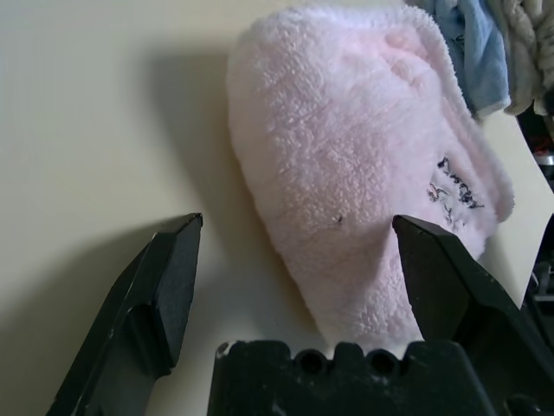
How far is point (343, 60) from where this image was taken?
0.136m

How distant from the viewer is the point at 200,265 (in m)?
0.127

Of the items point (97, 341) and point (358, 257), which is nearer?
point (97, 341)

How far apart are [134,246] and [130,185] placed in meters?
0.022

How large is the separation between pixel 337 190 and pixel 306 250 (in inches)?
1.04

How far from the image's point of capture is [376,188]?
0.138m

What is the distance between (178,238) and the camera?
0.097 metres

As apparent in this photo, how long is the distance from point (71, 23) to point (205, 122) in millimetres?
58

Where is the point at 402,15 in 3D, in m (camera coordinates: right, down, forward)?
(0.065, -0.097, 0.169)

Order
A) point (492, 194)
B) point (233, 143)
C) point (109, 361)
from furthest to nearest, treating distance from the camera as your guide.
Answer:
point (492, 194) > point (233, 143) > point (109, 361)

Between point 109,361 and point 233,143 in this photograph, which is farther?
point 233,143

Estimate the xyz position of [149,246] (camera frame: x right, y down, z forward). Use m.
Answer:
(-0.033, 0.010, 0.093)

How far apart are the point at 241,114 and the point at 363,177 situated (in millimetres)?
55

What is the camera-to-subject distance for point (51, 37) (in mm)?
118

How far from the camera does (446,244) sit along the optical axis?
0.317 ft

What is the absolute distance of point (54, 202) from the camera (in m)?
0.105

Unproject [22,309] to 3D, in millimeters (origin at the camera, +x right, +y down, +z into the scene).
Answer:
(-68, 27, 93)

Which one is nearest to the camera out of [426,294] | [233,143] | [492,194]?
[426,294]

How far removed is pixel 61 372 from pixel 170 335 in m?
0.036

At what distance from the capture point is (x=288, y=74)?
12.5 centimetres

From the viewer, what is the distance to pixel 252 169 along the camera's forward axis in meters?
0.137

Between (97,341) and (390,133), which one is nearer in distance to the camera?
(97,341)

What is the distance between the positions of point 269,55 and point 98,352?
0.108 metres
